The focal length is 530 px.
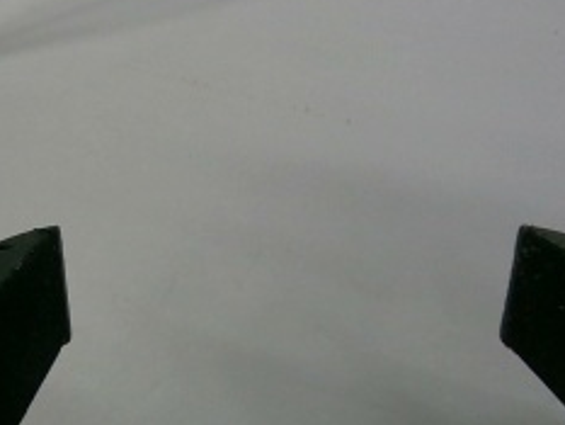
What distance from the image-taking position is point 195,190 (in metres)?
0.17

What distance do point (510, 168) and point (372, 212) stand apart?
4.7 centimetres

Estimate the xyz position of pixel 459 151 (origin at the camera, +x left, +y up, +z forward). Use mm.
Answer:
(-57, 20, 176)

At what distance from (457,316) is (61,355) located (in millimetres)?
102

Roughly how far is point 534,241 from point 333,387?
0.189 ft

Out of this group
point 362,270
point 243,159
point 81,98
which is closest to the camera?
point 362,270

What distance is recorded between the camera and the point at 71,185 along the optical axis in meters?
0.17

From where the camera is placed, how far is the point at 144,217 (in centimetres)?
16.0

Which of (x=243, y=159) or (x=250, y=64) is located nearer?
(x=243, y=159)

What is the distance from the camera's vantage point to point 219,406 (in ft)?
0.40

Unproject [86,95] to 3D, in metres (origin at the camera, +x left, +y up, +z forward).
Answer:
(0.076, 0.045, 0.198)

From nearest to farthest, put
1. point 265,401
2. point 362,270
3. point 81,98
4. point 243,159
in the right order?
point 265,401 < point 362,270 < point 243,159 < point 81,98

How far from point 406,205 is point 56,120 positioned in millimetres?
128

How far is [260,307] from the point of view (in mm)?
140

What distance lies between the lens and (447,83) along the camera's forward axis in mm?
198

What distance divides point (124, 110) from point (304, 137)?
2.67 inches

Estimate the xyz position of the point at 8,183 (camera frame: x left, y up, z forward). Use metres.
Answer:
(0.092, 0.010, 0.170)

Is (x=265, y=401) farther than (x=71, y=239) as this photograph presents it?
No

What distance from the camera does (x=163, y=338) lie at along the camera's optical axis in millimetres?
134

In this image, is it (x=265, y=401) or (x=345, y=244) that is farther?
(x=345, y=244)

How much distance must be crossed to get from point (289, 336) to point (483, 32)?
154 millimetres

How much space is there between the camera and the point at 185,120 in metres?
0.19

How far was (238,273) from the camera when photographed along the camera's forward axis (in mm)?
147
